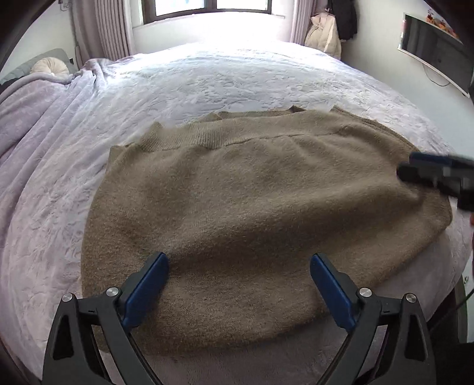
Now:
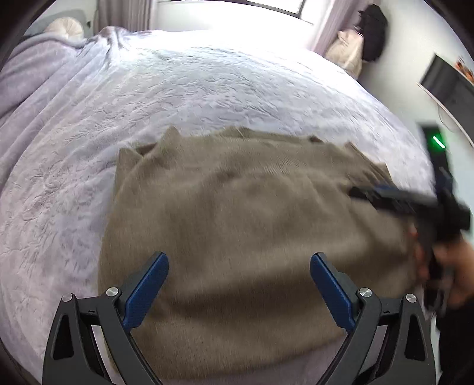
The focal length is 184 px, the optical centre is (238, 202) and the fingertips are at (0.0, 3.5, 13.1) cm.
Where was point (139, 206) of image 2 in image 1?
[122, 182]
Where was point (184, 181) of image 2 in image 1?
[162, 158]
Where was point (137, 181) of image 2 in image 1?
[121, 164]
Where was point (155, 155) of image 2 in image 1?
[139, 144]
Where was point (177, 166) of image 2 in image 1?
[159, 149]
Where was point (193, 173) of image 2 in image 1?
[172, 152]
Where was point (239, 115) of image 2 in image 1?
[218, 105]
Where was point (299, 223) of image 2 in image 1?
[283, 175]
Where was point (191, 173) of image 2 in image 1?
[171, 152]
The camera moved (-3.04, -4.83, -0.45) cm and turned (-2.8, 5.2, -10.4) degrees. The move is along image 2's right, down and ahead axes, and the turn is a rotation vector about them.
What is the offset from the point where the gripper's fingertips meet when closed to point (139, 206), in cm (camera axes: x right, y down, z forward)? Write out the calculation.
Match in image 1: (122, 182)
Lens distortion: too large to triangulate
Depth ≈ 14.5 cm
Right of the camera ≈ -8.7 cm
Down from the camera ≈ 0.3 cm
Offset = (right, down, depth) - fingertips = (-8.7, 0.3, 14.5) - (0.0, 3.5, 13.1) = (-8.7, -3.2, 1.4) cm
Between the fingers? no
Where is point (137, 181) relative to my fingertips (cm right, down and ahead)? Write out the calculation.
Match in image 1: (121, 164)
Lens distortion: too large to triangulate
Depth ≈ 15.6 cm
Right of the camera ≈ -9.7 cm
Down from the camera ≈ -2.0 cm
Offset = (right, down, depth) - fingertips = (-9.7, -2.0, 15.6) - (0.0, 3.5, 13.1) = (-9.7, -5.5, 2.5) cm
Between the fingers? no
